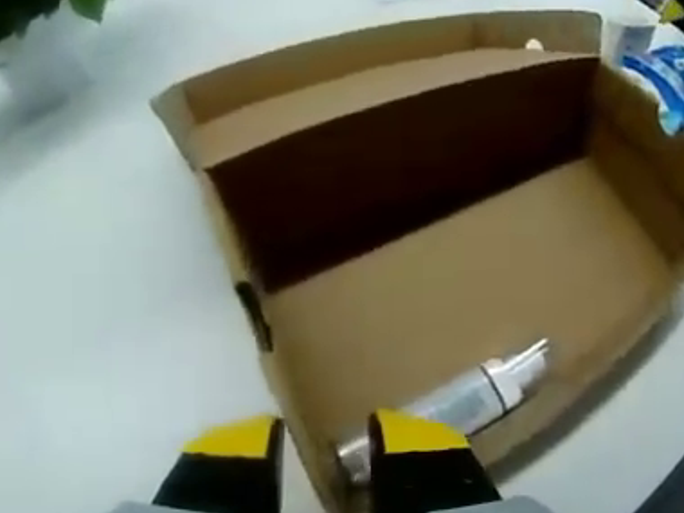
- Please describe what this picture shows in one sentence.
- An open brown cardboard box containing a silvery, cylindrical object rests on a white surface, with yellow-and-black gripper fingers visible at the bottom of the view.
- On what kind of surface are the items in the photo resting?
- The items are resting on a smooth white surface that appears to be a tabletop.
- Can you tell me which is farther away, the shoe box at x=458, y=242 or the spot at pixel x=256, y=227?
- Between the shoe box at x=458, y=242 and the spot at pixel x=256, y=227, the greater distance from the camera belongs to the shoe box at x=458, y=242.
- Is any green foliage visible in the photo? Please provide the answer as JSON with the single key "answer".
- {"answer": "yes"}
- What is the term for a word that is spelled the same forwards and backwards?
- Such a word is called a palindrome.
